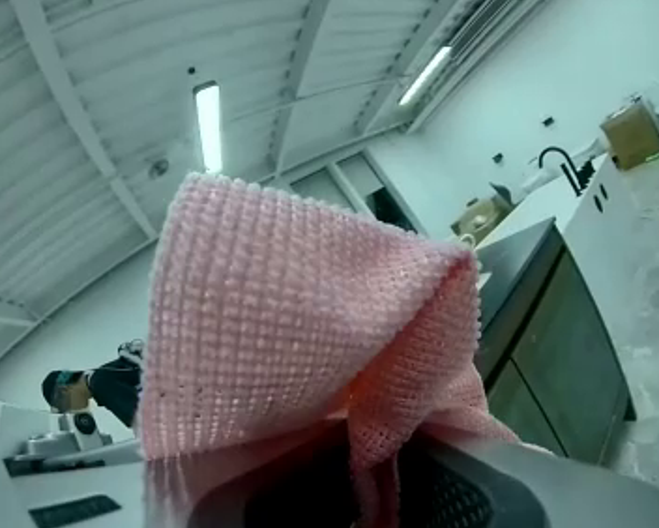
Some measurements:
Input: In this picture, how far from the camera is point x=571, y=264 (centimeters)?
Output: 53 cm.
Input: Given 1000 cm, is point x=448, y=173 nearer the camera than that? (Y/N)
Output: Y.
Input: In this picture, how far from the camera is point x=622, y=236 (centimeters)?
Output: Maybe 109 cm.
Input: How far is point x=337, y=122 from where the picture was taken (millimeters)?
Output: Somewhere near 4062 mm.
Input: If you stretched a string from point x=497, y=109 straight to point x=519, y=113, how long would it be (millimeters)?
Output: It's about 382 mm.
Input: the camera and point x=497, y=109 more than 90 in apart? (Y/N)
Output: Y.
